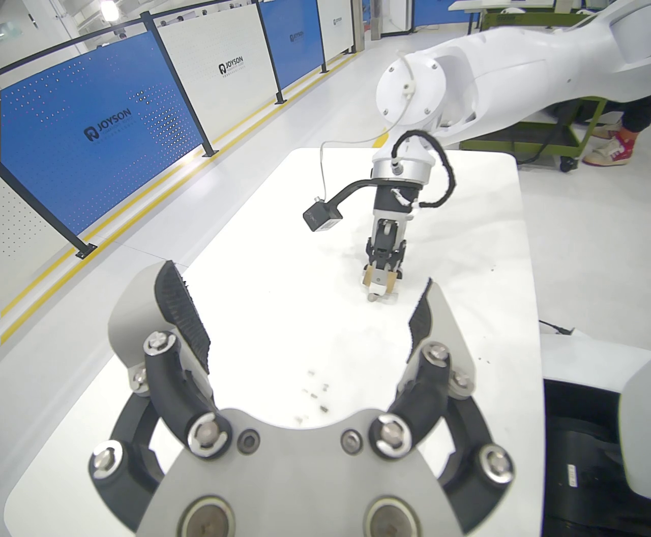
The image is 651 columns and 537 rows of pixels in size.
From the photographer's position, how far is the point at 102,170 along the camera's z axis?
1702 mm

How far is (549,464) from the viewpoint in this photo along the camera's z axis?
1.474ft

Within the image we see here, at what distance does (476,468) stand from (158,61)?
2.733 meters

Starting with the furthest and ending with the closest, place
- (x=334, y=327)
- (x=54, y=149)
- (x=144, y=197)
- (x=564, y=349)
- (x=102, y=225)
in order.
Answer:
(x=144, y=197)
(x=102, y=225)
(x=54, y=149)
(x=564, y=349)
(x=334, y=327)

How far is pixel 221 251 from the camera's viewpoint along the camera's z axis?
1.696 feet

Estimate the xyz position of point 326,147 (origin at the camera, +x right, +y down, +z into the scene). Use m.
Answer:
(0.174, -1.136, 2.205)

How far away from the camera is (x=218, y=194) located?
195.3 centimetres

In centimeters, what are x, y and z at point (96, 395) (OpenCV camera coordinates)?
(-32.7, 19.3, 35.5)

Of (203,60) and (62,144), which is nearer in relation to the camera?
(62,144)

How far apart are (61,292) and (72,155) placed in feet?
3.020

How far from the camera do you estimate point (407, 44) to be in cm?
413.8

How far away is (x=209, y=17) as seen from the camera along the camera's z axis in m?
2.022

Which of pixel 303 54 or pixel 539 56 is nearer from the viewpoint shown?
pixel 539 56

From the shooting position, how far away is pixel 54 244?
155.3 centimetres

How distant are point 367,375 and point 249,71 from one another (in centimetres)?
337.9

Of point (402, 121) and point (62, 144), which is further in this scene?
point (62, 144)

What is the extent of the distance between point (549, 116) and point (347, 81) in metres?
2.589

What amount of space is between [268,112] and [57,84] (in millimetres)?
2126

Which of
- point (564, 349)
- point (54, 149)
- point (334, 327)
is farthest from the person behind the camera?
point (54, 149)

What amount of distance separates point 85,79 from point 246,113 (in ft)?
5.311

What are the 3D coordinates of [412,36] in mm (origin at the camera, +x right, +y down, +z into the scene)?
(2052, -4574, 4426)

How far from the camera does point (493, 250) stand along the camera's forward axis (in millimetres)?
391

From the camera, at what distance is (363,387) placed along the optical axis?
0.974 ft
